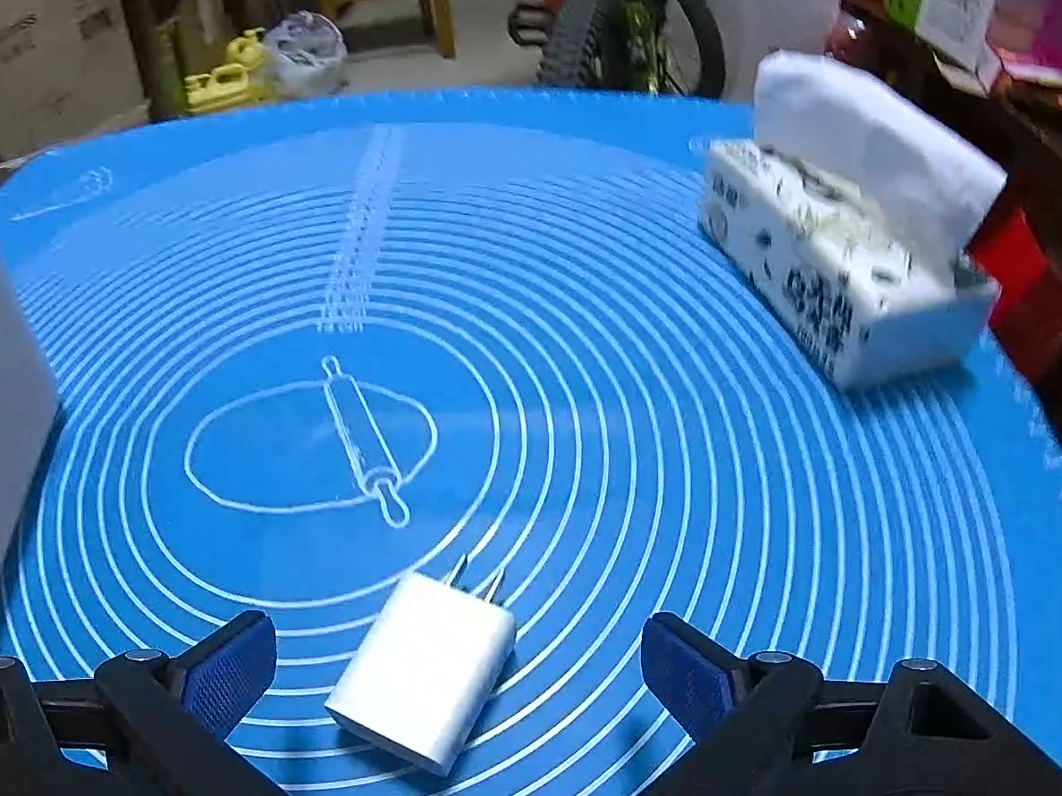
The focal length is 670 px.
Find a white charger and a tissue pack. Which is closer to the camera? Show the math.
White charger: at (425, 669), depth ~ 16.4 cm
Tissue pack: at (872, 314), depth ~ 20.9 cm
Comparison: 16.4 < 20.9
Closer to the camera: white charger
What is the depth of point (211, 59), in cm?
123.5
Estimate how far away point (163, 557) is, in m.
0.21
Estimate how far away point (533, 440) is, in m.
0.23
